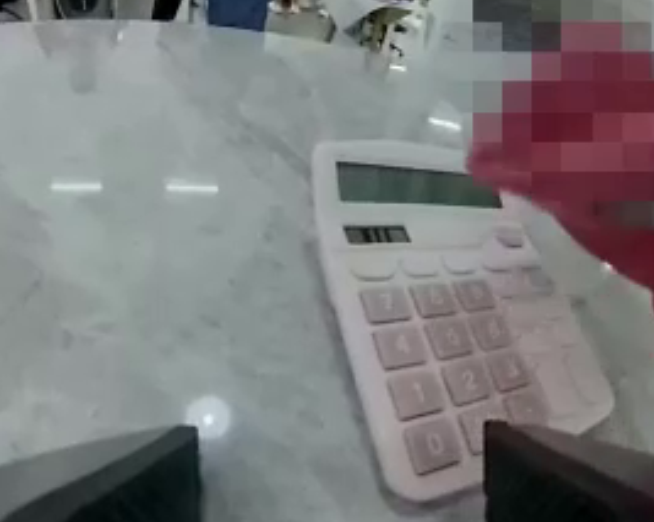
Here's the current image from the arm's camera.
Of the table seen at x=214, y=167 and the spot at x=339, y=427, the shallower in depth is the spot at x=339, y=427.
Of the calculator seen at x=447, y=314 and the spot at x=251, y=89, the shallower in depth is the calculator seen at x=447, y=314.
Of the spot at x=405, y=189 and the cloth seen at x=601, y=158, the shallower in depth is the cloth seen at x=601, y=158.
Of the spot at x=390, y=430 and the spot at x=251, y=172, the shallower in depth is the spot at x=390, y=430.
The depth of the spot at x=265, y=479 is 103 millimetres.
